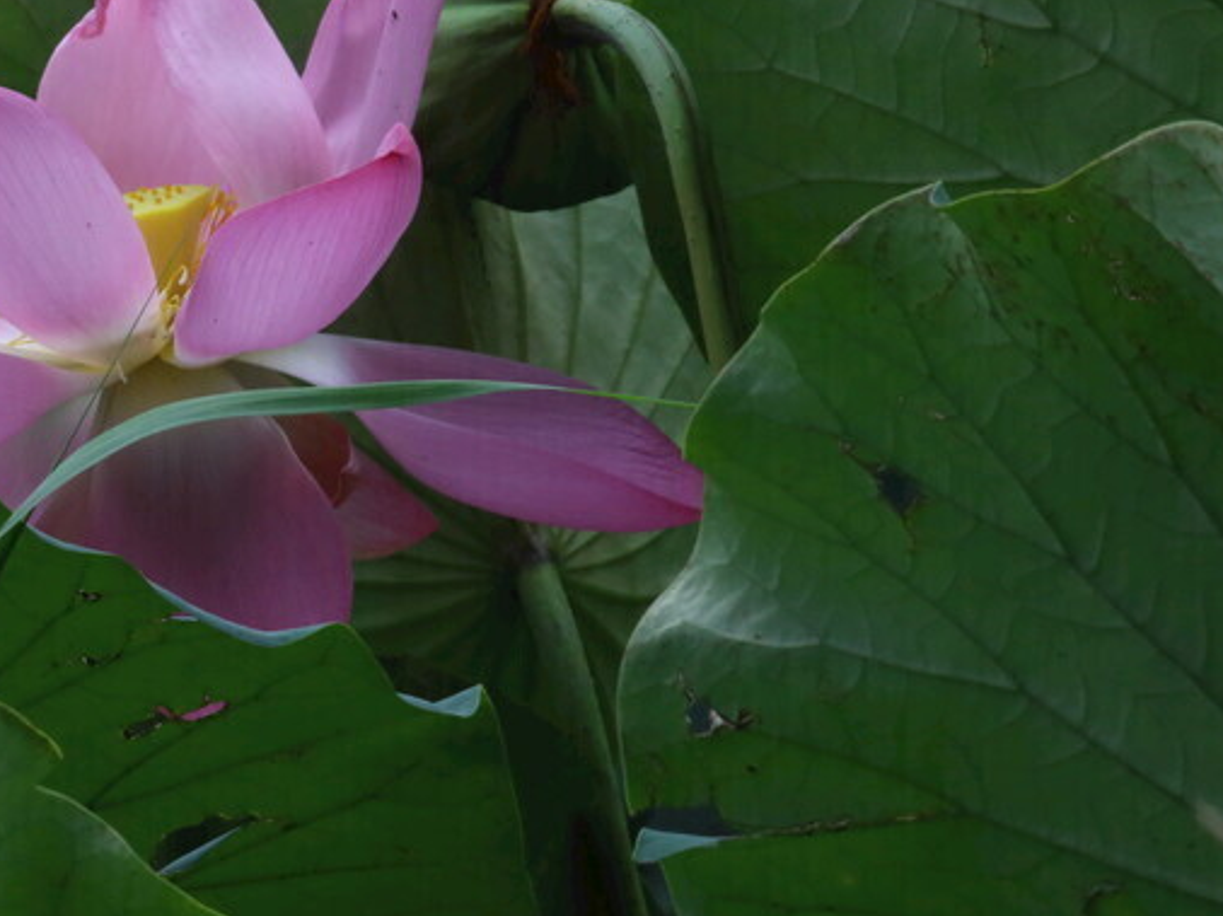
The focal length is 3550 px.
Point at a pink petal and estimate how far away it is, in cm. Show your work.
Location: (511, 436)
Edges: (250, 356), (699, 503)
Span in pixels = sqrt((699 - 250)^2 + (503 - 356)^2) = 472 px
Real span: about 8.6 cm
Distance = focal length * real span / span in pixels = 3550 * 8.6 / 472 = 64.7 cm
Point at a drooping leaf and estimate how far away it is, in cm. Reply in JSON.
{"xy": [93, 680], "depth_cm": 62.9}
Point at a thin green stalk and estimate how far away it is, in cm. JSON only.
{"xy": [605, 793], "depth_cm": 70.3}
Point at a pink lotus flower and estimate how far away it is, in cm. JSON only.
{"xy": [153, 281], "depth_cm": 64.6}
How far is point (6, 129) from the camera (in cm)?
61.4
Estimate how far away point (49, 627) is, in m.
0.62
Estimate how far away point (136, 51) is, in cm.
67.1
